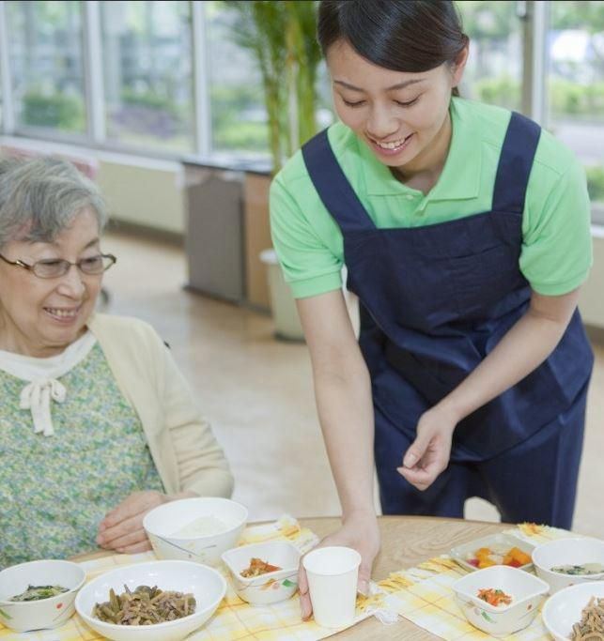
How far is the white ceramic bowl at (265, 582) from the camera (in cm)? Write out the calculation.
Opposite edges: (222, 557), (300, 557)
True size ≈ 10.5 cm
Size in pixels = 300 - 222 = 78 px
Focal length ≈ 1100 px
Depth = focal length · true size / size in pixels = 1100 · 10.5 / 78 = 148.1 cm
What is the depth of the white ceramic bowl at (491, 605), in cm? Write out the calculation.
Opposite edges: (453, 593), (548, 593)
True size ≈ 12.3 cm
Size in pixels = 548 - 453 = 95 px
Depth = focal length · true size / size in pixels = 1100 · 12.3 / 95 = 142.4 cm
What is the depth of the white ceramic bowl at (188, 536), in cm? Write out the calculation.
Opposite edges: (143, 524), (246, 524)
True size ≈ 15.7 cm
Size in pixels = 246 - 143 = 103 px
Depth = focal length · true size / size in pixels = 1100 · 15.7 / 103 = 167.7 cm
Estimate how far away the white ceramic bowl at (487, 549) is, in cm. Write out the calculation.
Opposite edges: (450, 552), (532, 550)
True size ≈ 11.9 cm
Size in pixels = √((532 - 450)² + (552 - 550)²) = 82 px
Depth = focal length · true size / size in pixels = 1100 · 11.9 / 82 = 159.6 cm
